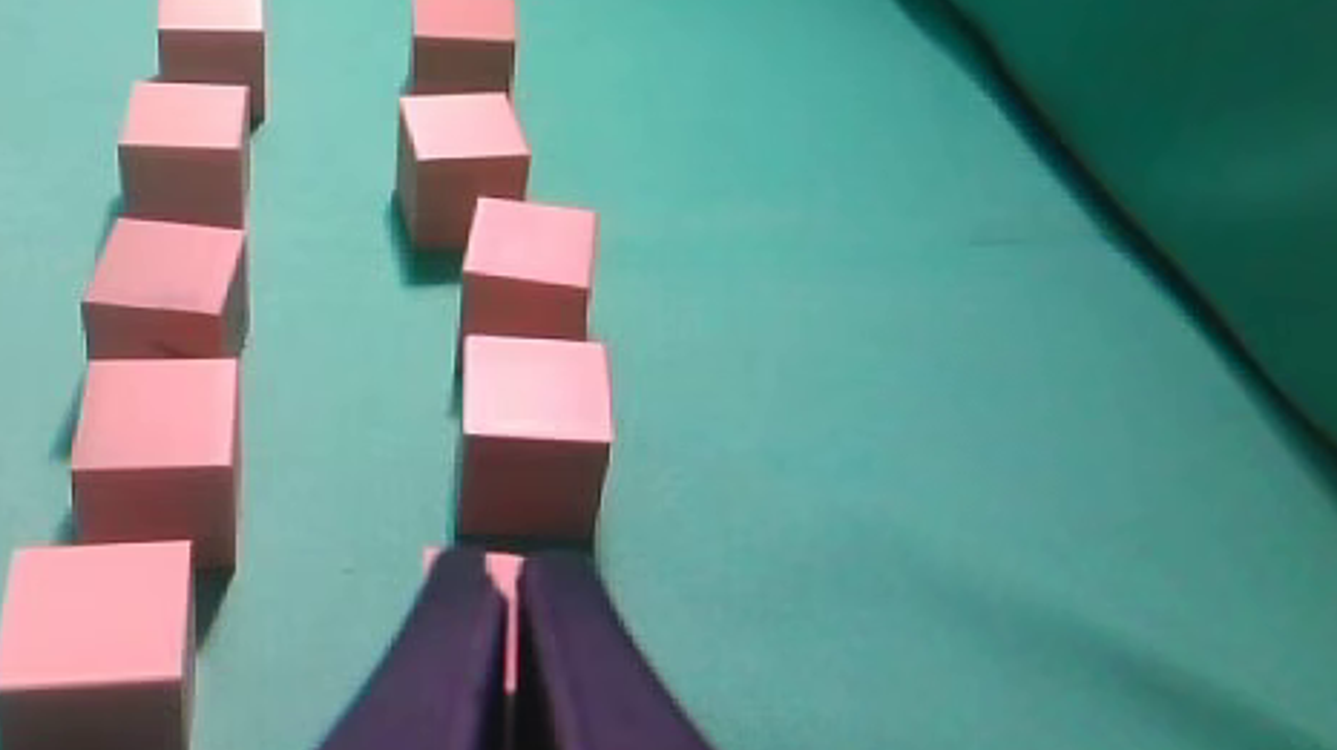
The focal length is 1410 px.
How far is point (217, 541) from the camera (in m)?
0.270
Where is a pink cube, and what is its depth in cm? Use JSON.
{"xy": [90, 685], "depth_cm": 22.1}
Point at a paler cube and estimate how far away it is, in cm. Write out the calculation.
Position in the image: (539, 395)
Endpoints: (464, 435), (610, 441)
Apparent span = sqrt((610 - 464)**2 + (441 - 435)**2) = 146 px
True span ~ 2.9 cm
Distance from the camera = focal length * true span / apparent span = 1410 * 2.9 / 146 = 28.0 cm
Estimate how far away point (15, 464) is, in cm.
28.7
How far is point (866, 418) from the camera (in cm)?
32.6
